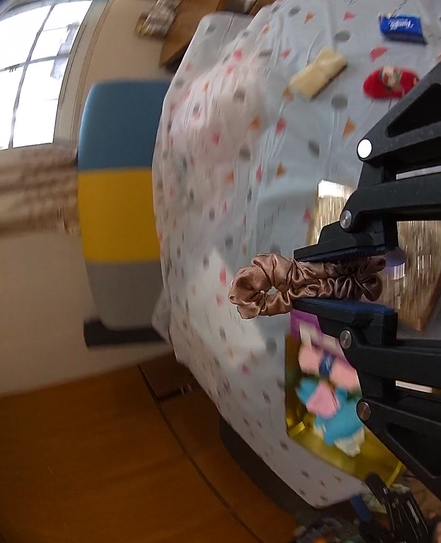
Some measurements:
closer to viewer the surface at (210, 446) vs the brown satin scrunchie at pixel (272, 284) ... The brown satin scrunchie at pixel (272, 284)
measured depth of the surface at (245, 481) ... 0.795 m
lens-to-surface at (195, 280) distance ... 0.684 m
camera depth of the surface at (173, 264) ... 0.875 m
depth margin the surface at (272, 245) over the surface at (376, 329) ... 0.386 m
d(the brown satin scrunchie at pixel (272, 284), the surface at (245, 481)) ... 1.218 m
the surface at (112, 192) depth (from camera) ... 0.800 m
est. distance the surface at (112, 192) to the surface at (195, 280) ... 0.493 m
